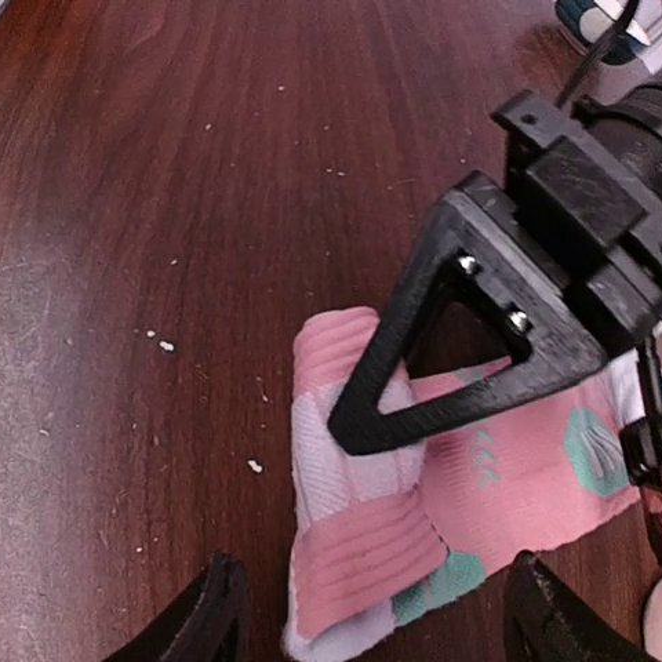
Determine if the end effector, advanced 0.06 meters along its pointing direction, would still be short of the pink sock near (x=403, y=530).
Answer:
nope
